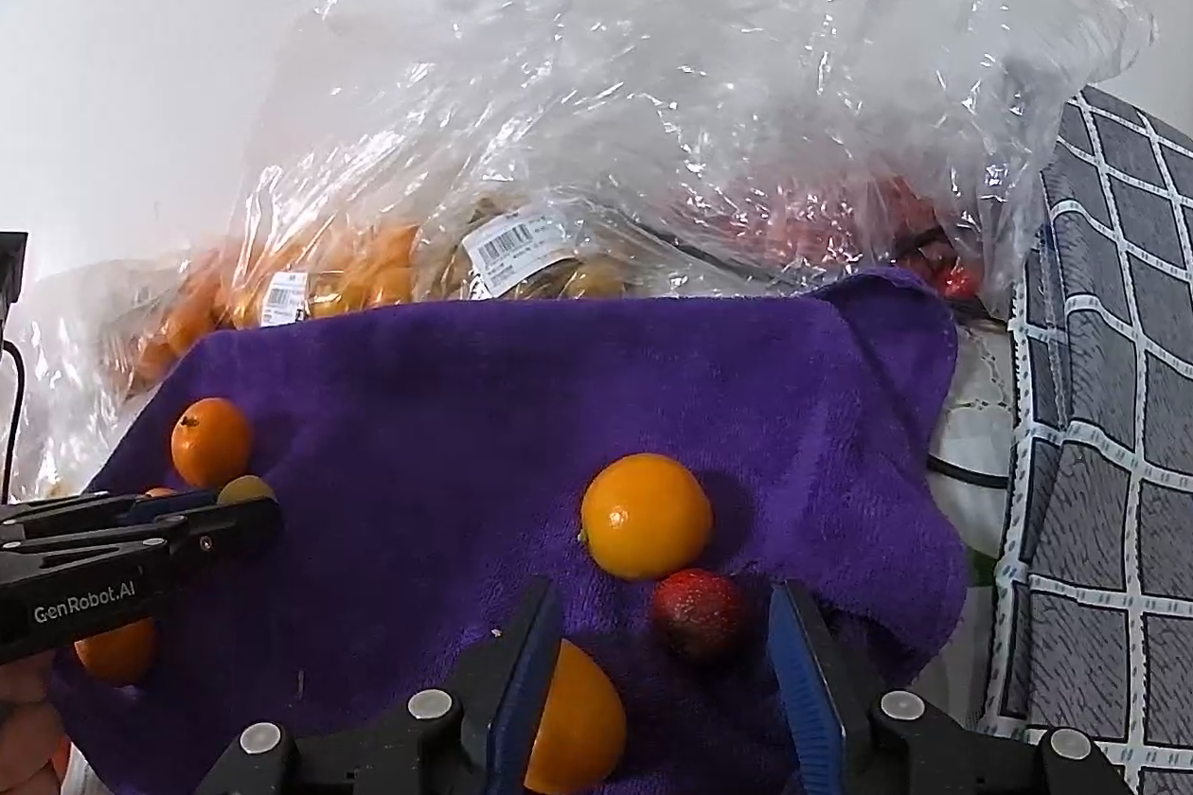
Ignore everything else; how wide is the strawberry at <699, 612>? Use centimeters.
That'd be about 2.2 cm.
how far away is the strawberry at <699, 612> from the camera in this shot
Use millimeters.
Estimated at 133 mm.
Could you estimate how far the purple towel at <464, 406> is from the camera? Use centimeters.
Somewhere near 21.7 cm.
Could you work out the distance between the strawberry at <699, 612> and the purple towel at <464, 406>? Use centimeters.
Somewhere around 13.2 cm.
